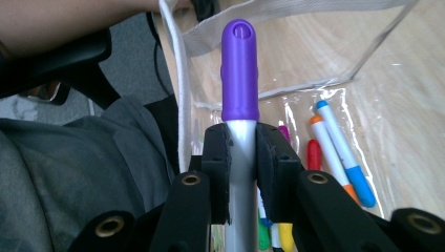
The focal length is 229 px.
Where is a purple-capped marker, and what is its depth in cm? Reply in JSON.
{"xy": [240, 67], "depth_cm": 11.4}
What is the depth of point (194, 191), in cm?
6.5
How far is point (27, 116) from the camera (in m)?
1.16
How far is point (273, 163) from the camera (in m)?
0.08
